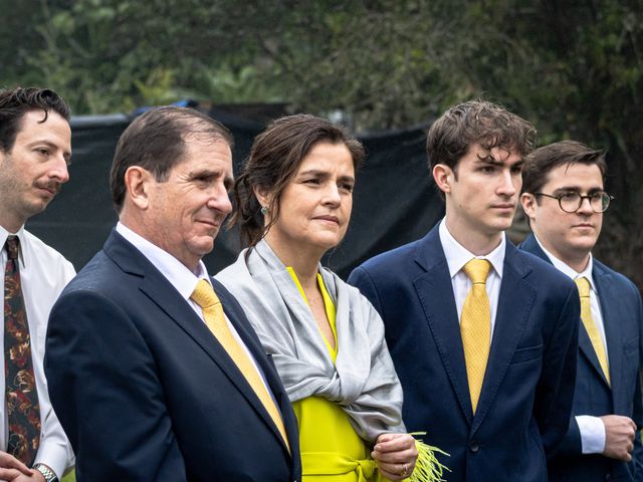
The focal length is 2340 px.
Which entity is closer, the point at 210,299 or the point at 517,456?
the point at 210,299

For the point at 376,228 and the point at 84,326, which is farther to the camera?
the point at 376,228

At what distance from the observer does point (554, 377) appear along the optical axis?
8.09m

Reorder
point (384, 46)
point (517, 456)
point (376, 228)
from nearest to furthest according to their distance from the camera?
1. point (517, 456)
2. point (376, 228)
3. point (384, 46)

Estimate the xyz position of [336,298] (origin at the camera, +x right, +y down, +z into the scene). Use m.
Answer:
(0.05, 0.19, 7.56)

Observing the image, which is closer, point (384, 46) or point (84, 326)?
point (84, 326)

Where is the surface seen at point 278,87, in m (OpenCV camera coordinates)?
(-0.48, -1.72, 26.23)

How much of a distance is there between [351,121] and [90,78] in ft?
35.2

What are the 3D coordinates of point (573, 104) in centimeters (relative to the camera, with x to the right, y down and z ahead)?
(189, -102, 1756)

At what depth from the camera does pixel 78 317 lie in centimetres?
548

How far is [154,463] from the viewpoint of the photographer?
17.6 ft

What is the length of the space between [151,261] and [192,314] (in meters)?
0.19

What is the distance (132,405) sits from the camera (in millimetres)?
5418

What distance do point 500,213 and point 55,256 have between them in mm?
1543

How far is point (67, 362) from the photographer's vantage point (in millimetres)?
5430

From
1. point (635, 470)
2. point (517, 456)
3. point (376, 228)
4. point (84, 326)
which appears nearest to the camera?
point (84, 326)

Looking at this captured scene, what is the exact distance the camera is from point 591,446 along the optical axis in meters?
8.67

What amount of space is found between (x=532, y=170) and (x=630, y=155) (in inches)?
281

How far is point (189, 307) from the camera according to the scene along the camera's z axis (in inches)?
232

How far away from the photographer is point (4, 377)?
24.0 feet

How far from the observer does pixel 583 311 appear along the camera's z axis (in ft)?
30.5

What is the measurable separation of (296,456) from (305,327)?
39.8 inches

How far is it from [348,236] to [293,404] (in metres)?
6.05
